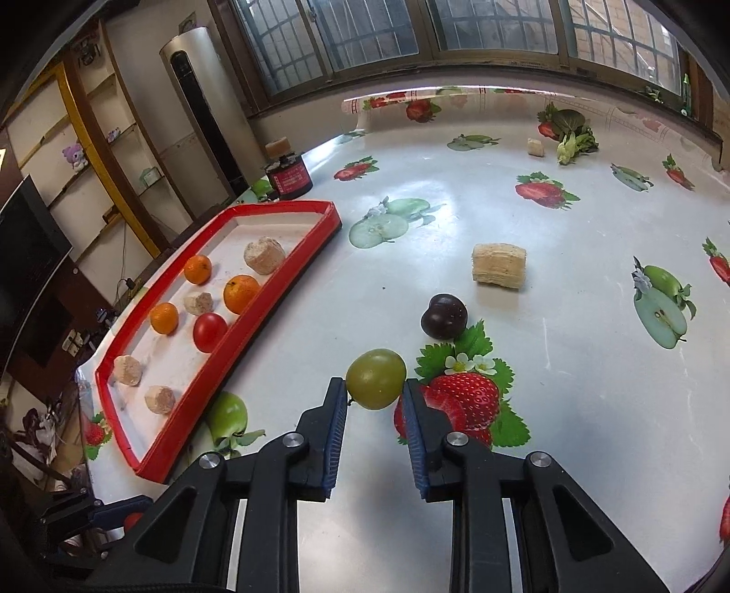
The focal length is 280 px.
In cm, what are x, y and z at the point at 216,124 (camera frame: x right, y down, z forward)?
(-99.2, -120.7, 127.9)

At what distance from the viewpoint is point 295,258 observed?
225 mm

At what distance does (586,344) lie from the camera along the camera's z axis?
0.453 ft

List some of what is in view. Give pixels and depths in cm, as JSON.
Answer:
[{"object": "green plum", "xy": [375, 384], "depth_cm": 11.4}, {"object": "small dark red jar", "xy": [290, 179], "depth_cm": 35.2}]

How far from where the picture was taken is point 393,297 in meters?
0.203

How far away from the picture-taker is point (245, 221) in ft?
1.155

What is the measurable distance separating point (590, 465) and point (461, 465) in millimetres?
97

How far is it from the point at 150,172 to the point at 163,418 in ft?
6.621

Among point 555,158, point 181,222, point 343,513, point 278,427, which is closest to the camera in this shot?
point 343,513

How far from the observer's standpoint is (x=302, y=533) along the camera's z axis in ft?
0.370

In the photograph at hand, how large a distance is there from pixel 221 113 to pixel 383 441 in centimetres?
202.4

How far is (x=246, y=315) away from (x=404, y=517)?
0.548ft

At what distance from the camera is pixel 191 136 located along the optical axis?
1.480 m

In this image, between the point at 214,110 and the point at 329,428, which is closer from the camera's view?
the point at 329,428

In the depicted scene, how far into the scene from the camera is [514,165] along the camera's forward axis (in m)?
0.296

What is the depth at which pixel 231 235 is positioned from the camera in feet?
1.143

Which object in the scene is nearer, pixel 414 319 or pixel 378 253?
pixel 414 319

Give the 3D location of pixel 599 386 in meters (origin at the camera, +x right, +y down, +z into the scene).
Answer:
(0.132, 0.042, 0.120)
